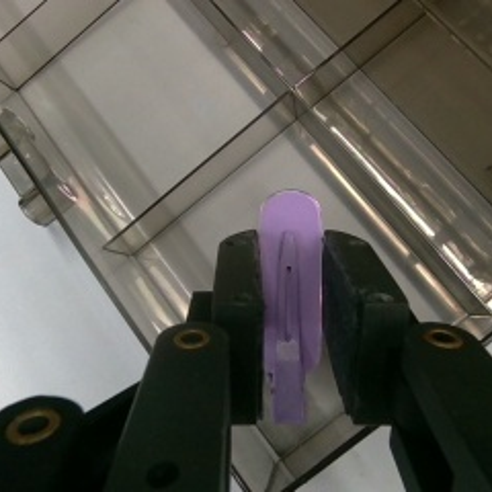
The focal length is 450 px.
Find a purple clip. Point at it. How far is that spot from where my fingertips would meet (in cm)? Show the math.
Where the fingertips would meet: at (290, 271), depth ≈ 11.2 cm
Purple clip: at (290, 222), depth ≈ 9.1 cm
Ahead = object depth − fingertip depth = 9.1 − 11.2 = -2.1 cm
Right of the fingertips ≈ -0.2 cm
Down from the fingertips ≈ -1.1 cm
Straight-line distance = √(ahead² + right² + down²) = √((-2.1)² + (-0.2)² + (-1.1)²) = 2.4 cm
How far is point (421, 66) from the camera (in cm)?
12.7
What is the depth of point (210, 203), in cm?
13.2
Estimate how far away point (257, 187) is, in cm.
13.0
